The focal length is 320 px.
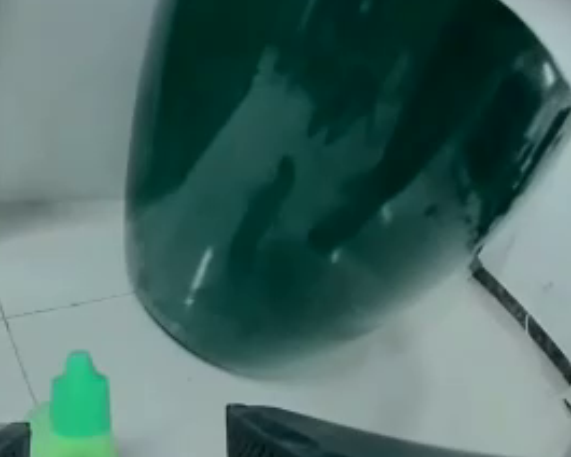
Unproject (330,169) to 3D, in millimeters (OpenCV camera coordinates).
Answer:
(39, -50, 296)

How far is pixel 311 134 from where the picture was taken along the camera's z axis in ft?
0.930

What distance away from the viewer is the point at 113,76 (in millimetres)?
506

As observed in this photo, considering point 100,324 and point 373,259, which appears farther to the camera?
point 100,324

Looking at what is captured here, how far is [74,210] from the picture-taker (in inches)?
22.32

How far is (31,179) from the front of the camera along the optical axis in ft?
1.579

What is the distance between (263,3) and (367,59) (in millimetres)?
89

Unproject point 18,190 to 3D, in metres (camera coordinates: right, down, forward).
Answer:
(-0.488, -0.086, 0.472)

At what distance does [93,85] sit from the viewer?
48.4 cm

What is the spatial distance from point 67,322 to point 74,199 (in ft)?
1.117

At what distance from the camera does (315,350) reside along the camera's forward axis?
455 mm

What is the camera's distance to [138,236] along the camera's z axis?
1.284ft

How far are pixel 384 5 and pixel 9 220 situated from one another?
60.3cm

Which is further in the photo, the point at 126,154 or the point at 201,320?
the point at 126,154

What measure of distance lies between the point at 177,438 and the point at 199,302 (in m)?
0.172

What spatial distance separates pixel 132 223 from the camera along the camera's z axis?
39.3 centimetres

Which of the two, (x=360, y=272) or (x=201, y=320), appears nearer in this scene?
(x=360, y=272)

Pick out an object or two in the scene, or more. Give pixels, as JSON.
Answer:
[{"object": "bottle", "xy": [70, 449]}]
